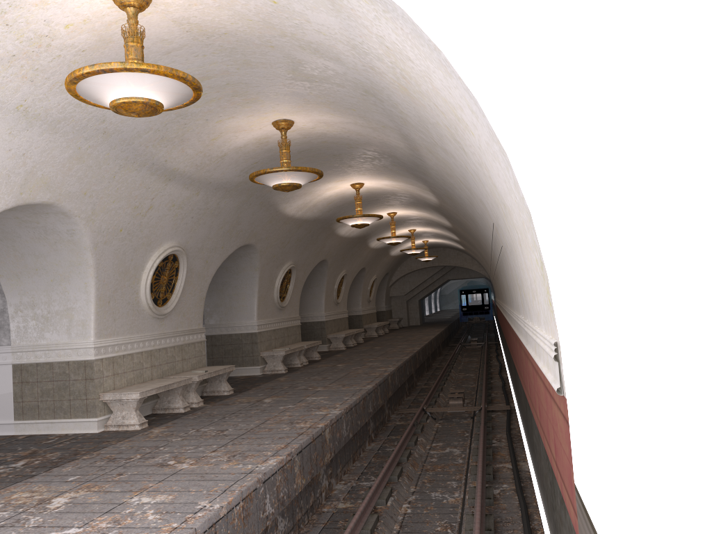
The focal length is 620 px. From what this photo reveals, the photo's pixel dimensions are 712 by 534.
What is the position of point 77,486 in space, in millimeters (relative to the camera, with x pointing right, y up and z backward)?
(-2540, -2001, -5625)

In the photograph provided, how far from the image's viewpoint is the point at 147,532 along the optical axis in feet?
14.1

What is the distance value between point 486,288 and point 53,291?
3491cm

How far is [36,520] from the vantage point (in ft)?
15.5

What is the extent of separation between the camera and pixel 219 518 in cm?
468

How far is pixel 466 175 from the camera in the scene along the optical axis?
20.7 feet

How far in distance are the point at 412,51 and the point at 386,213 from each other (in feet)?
46.4

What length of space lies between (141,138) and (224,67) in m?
1.65

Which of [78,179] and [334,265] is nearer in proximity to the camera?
[78,179]

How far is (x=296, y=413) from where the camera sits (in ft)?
28.4

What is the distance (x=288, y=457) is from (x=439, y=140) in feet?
11.6

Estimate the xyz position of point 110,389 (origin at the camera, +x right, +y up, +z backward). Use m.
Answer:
(-3.43, -1.71, -8.63)

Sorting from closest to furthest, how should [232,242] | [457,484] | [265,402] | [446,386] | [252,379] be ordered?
[457,484] → [265,402] → [232,242] → [252,379] → [446,386]

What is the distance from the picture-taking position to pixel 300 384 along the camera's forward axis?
11903 millimetres

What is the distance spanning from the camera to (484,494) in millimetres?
7423

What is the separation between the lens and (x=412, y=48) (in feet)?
12.2

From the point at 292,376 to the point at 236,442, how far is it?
6.29m

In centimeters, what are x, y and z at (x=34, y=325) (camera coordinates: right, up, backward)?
(-445, -80, -854)

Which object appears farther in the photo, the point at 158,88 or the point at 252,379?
the point at 252,379

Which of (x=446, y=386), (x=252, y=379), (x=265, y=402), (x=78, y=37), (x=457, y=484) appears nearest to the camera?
(x=78, y=37)

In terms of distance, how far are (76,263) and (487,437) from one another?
7.00 meters

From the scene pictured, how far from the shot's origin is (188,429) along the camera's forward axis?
8031mm
